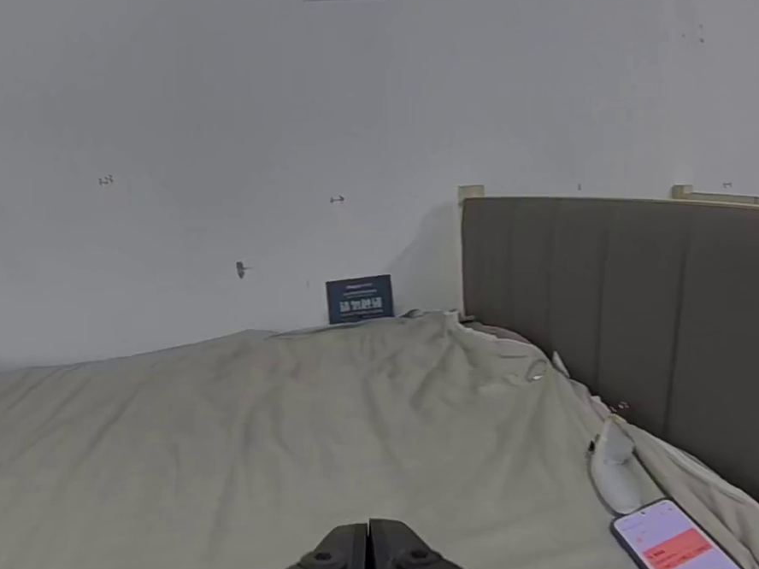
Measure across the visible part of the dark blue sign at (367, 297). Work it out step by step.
True size ~ 17.7 cm
Endpoints: (327, 303), (391, 295)
Size in the image = sqrt((391 - 327)**2 + (303 - 295)**2) = 64 px
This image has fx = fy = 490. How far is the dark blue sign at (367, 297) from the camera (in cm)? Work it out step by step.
Distance from the camera = focal length * true size / size in the image = 490 * 17.7 / 64 = 135.5 cm
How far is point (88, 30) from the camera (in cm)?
100.4
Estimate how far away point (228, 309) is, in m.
1.25
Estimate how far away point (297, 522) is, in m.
0.49
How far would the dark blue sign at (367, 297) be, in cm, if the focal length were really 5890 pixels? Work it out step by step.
Distance from the camera = focal length * true size / size in the image = 5890 * 17.7 / 64 = 1629.0 cm
